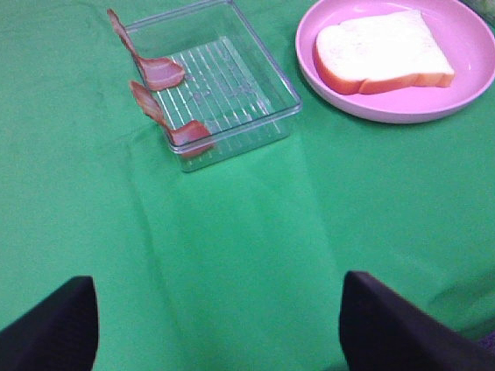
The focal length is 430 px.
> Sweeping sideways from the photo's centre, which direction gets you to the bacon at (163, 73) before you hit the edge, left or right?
left
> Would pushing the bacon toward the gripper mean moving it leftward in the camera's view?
no
